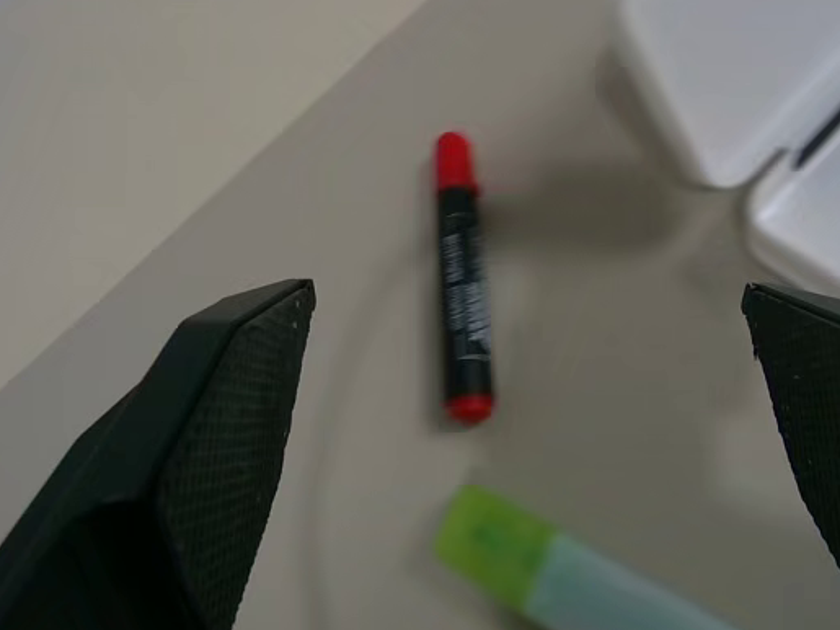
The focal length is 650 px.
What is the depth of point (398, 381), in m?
0.249
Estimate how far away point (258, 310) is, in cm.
8.3
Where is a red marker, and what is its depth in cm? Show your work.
Location: (464, 278)
Edge pixels: (439, 279), (485, 278)
Apparent span = sqrt((485 - 439)^2 + (279 - 278)^2) = 46 px
True span ≈ 1.8 cm
Distance from the camera = focal length * true span / apparent span = 650 * 1.8 / 46 = 25.4 cm
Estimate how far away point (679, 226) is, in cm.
23.2
